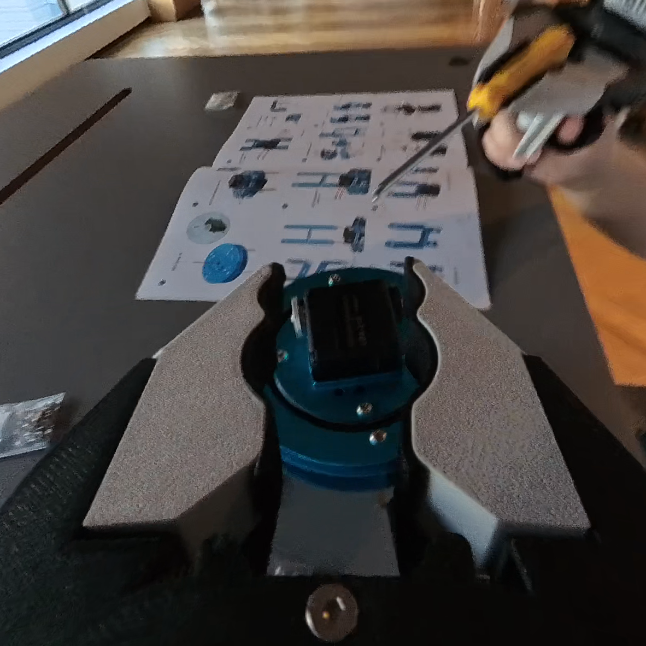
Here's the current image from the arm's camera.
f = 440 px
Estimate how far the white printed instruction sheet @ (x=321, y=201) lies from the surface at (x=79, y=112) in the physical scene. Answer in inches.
It comes to 18.5 in.
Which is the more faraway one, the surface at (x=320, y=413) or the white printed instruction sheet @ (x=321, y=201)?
The white printed instruction sheet @ (x=321, y=201) is the farther one.
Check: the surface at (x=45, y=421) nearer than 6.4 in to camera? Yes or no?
no
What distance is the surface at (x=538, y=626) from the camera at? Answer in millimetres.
49 mm or so.
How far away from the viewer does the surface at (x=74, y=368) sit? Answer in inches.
It's about 12.9 in away.
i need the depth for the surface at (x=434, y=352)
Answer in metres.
It's about 0.094 m away.
